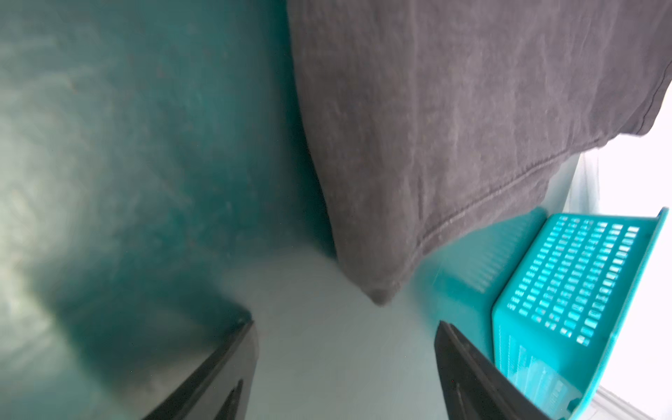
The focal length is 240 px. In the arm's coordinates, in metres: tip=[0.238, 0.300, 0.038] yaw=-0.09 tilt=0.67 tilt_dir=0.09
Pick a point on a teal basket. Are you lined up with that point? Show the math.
Teal basket: at (568, 283)
Spot straight below the gripper: (306, 304)
Offset right in the picture ~ 0.319 m
Offset up in the picture ~ -0.095 m (as if seen from straight overhead; perspective puts the point's pixel above the landing spot)
Picture right, in the arm's axes = (cos(yaw), sin(yaw)) = (cos(-0.09), sin(-0.09)) = (0.996, -0.090)
Picture up, in the arm's axes = (-sin(yaw), cos(yaw)) = (0.090, 0.996)
Move = offset right * picture right + offset up * picture up = 0.319 * (0.996, -0.090) + (-0.095) * (0.090, 0.996) = (0.309, -0.123) m
Target = tip + move = (0.238, 0.300) + (0.309, -0.123) = (0.547, 0.177) m
Length of the move = sqrt(0.309**2 + (-0.123)**2) = 0.333 m
Lined up (within 0.02 m)? 0.333 >= 0.02, so no
